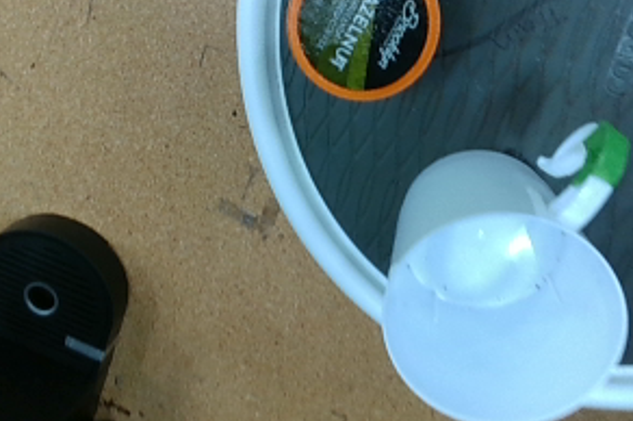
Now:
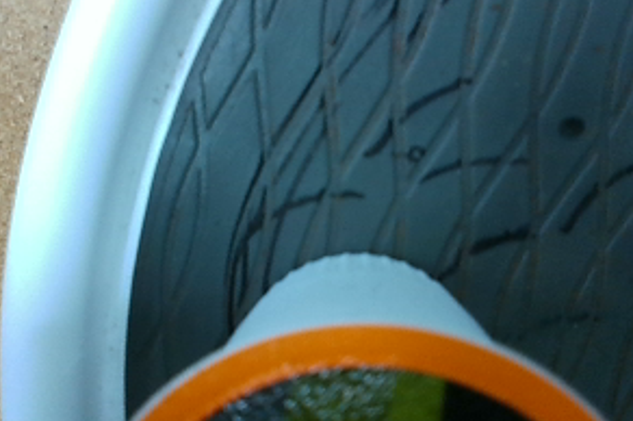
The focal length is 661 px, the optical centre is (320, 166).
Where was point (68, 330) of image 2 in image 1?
out of view
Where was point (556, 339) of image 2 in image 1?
[447, 1]
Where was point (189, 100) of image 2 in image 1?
out of view
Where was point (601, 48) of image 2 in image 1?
out of view
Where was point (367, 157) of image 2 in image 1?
out of view
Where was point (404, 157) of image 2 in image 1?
out of view
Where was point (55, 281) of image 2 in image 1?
out of view
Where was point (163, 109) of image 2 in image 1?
out of view
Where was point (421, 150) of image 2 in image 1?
out of view
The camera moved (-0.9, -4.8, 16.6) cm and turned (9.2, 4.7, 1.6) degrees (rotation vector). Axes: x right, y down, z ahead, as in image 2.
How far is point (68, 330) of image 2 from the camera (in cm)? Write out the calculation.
Same point in image 1: out of view, so can't triangulate
Depth ≈ 9.5 cm
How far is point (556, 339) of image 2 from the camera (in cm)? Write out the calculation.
Same point in image 1: (447, 1)
Lens distortion: small
Without the rotation = (447, 1) rotated by (-9.2, -4.7, -1.6) degrees = (386, 109)
Shift in y = 109 - 339 = -230 px
Pixels from centre = 109 - 166 = -57 px
Depth = (focal length · move down - pixels from centre · move ahead) / shift = (661 · (-4.8) - (-57) · 16.6) / (-230) = (-3172.8 - (-946.2)) / (-230) = -2226.6 / (-230) = 9.7 cm
